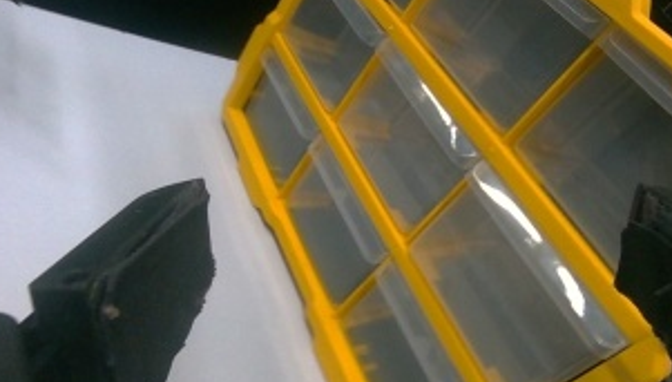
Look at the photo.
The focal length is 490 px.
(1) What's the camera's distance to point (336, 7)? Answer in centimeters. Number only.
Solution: 38.8
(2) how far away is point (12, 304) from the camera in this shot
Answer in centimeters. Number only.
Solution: 29.2
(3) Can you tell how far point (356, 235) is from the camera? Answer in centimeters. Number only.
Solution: 34.4
